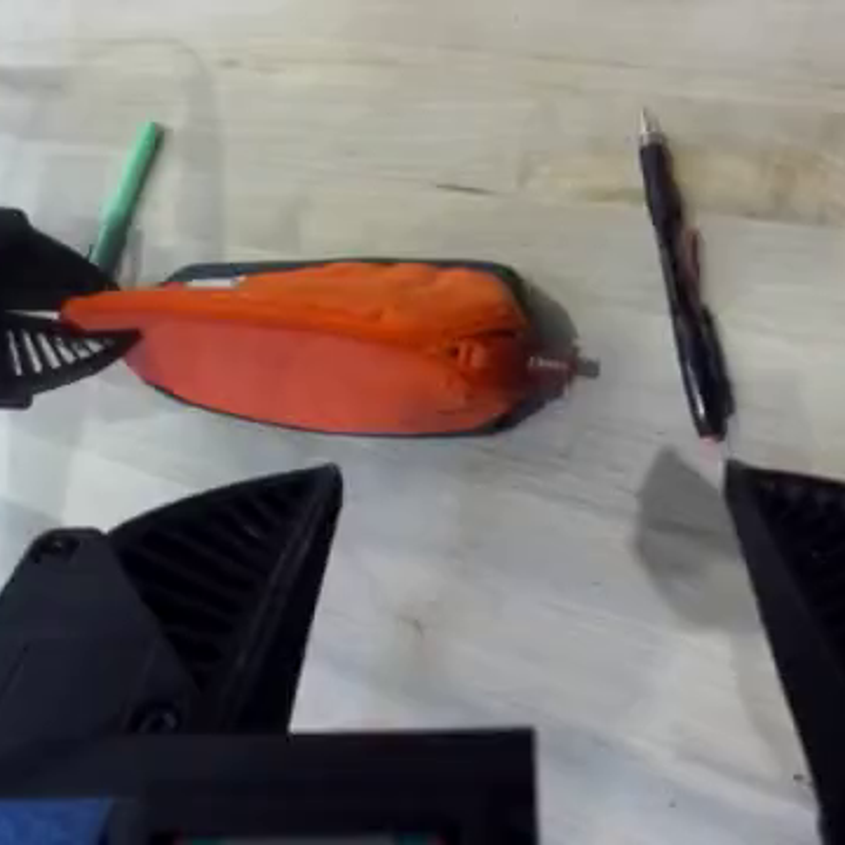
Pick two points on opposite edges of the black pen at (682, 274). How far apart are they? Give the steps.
Real size ~ 14.8 cm
Edge pixels: (647, 110), (718, 441)
Size in the image = sqrt((718 - 647)**2 + (441 - 110)**2) = 339 px
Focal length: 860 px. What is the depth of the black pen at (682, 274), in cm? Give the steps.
Distance = focal length * real size / size in the image = 860 * 14.8 / 339 = 37.5 cm
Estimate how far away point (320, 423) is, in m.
0.387
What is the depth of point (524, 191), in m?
0.400
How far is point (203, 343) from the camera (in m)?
0.376
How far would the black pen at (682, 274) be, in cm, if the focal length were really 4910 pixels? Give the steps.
Distance = focal length * real size / size in the image = 4910 * 14.8 / 339 = 214.4 cm
